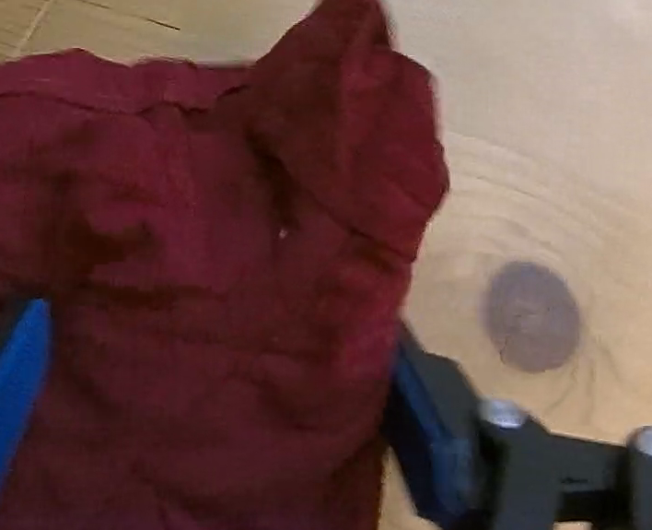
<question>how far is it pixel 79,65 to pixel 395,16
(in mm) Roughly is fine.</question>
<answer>Just about 101 mm.</answer>
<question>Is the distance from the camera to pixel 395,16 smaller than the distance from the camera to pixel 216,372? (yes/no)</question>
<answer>no</answer>
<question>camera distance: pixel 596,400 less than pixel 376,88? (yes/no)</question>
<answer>no</answer>
